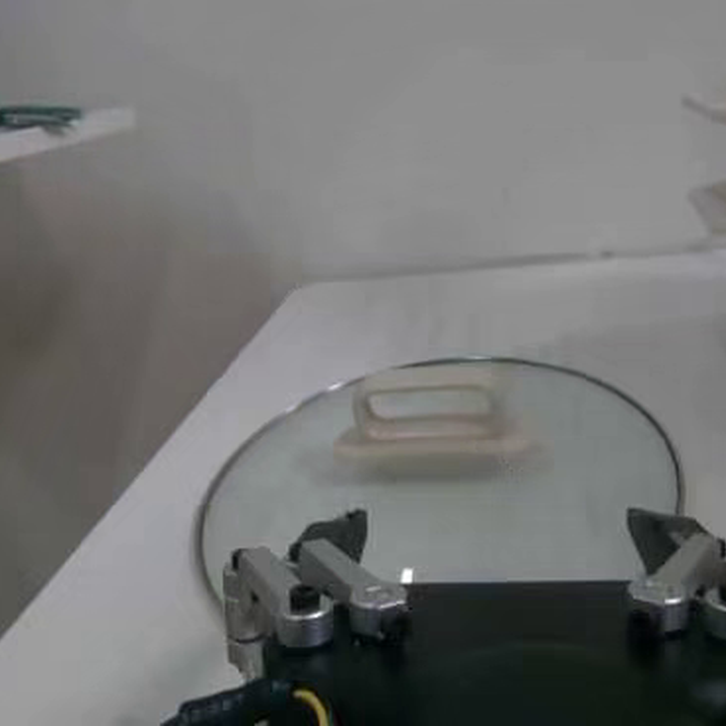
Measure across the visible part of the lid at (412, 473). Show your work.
Actual size ≈ 28.9 cm
Endpoints: (215, 479), (677, 465)
Size in pixels = √((677 - 215)² + (479 - 465)²) = 462 px
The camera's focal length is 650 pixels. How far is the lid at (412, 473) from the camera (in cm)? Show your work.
Distance = focal length · actual size / size in pixels = 650 · 28.9 / 462 = 40.7 cm
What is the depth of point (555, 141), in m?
0.669
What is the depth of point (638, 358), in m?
0.506
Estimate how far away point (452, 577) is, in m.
0.325
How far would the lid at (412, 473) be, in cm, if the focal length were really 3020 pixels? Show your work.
Distance = focal length · actual size / size in pixels = 3020 · 28.9 / 462 = 188.9 cm
